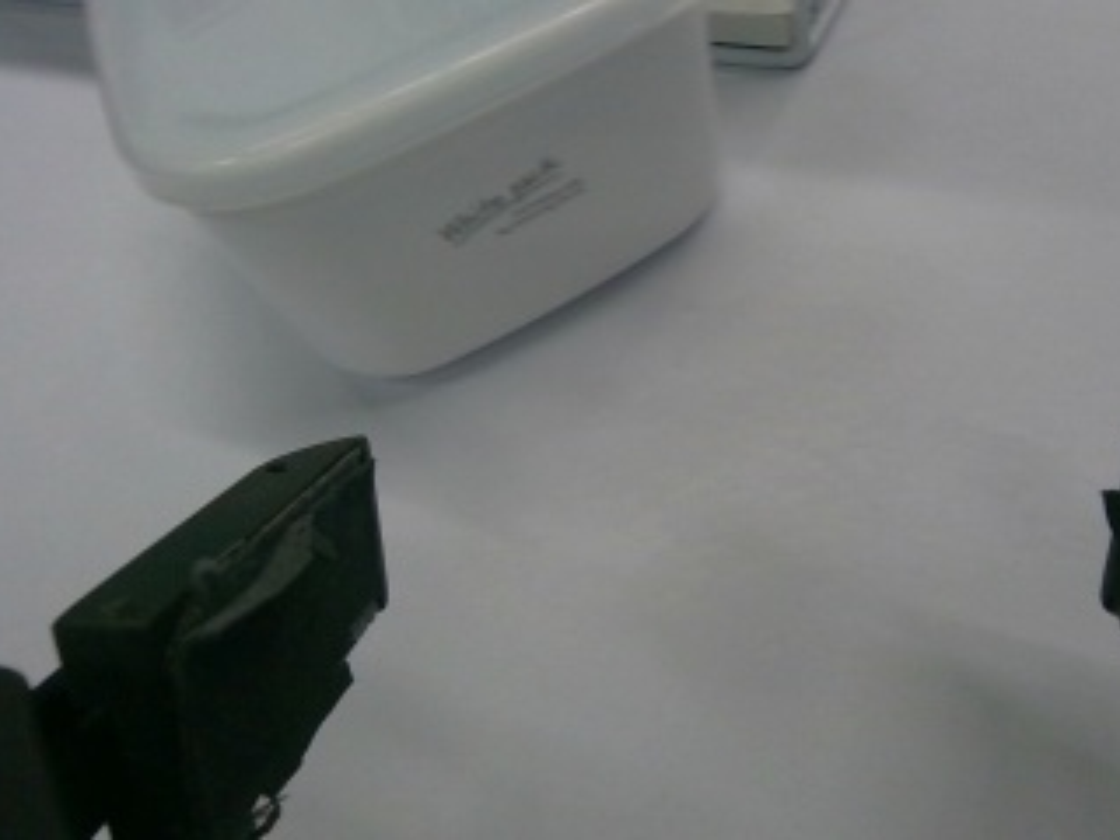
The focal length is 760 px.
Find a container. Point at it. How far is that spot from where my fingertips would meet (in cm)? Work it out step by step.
Where the fingertips would meet: at (734, 463), depth ≈ 11.2 cm
Container: at (435, 155), depth ≈ 13.3 cm
Forward = object depth - fingertip depth = 13.3 - 11.2 = 2.1 cm
Right of the fingertips ≈ -5.1 cm
Down from the fingertips ≈ -5.3 cm
Straight-line distance = sqrt(forward^2 + right^2 + down^2) = sqrt(2.1^2 + (-5.1)^2 + (-5.3)^2) = 7.6 cm
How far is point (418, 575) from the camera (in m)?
0.148
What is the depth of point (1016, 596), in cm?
12.7
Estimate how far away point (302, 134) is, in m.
0.121
